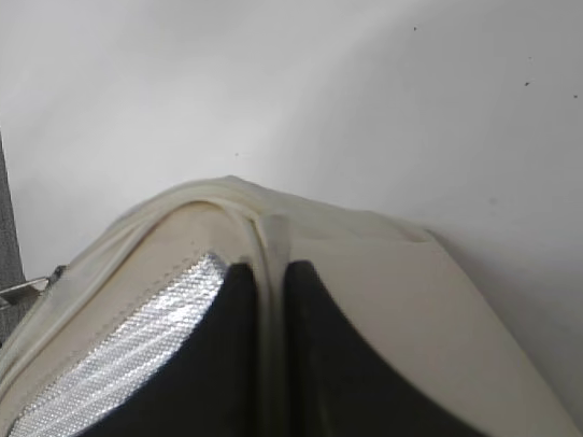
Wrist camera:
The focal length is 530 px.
1. what is distance of the spot at (0, 20) to the camera
[A] 474 millimetres
[B] 262 millimetres
[C] 145 millimetres
[D] 856 millimetres
[A] 474 millimetres
2. For this image, determine the depth of the spot at (55, 89).
[A] 405 millimetres
[B] 705 millimetres
[A] 405 millimetres
3. Checking: how far is the spot at (355, 405) from my camera right now?
[A] 47 millimetres
[B] 68 millimetres
[C] 147 millimetres
[D] 100 millimetres
[B] 68 millimetres
4. Give me the depth of the spot at (57, 174).
[A] 651 millimetres
[B] 381 millimetres
[B] 381 millimetres
